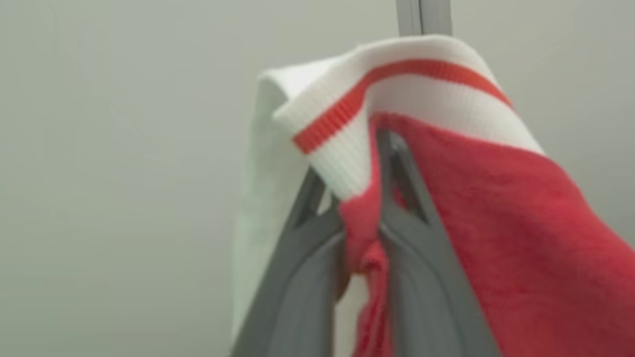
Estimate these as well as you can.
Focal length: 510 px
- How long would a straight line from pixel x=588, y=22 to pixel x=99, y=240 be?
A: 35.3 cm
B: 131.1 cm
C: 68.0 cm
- C: 68.0 cm
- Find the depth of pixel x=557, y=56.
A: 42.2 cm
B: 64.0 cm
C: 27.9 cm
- B: 64.0 cm
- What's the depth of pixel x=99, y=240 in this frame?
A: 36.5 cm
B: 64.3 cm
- B: 64.3 cm
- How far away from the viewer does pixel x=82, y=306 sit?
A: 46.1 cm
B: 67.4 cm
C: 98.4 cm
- B: 67.4 cm
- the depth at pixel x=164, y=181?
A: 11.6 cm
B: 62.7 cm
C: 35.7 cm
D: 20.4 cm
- B: 62.7 cm
